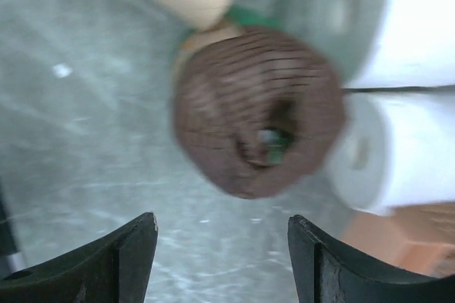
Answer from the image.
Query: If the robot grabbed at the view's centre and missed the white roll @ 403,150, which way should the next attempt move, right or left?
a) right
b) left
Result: a) right
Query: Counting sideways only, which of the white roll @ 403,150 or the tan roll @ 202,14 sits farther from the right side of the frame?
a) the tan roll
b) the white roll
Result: a) the tan roll
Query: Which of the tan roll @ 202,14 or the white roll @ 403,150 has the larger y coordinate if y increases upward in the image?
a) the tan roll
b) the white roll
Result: a) the tan roll
